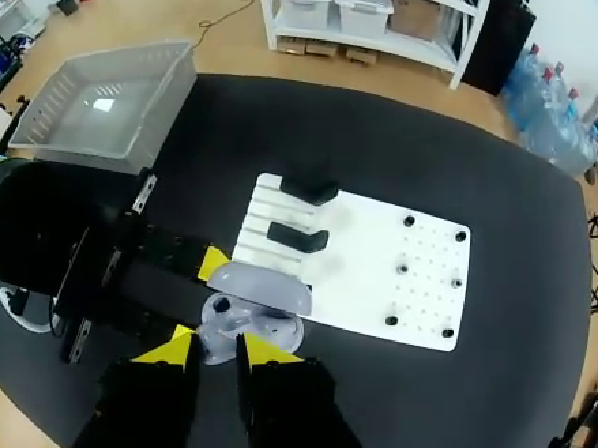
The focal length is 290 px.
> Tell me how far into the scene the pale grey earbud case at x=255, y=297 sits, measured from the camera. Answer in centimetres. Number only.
11.8
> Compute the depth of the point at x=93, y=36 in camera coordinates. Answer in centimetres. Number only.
182.0
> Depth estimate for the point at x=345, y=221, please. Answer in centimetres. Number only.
34.5
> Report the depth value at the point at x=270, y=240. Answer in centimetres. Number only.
33.4
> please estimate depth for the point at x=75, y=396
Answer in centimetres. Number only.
25.2
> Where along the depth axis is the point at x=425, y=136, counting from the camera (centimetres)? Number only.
40.2
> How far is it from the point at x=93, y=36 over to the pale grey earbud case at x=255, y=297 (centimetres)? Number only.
316.2
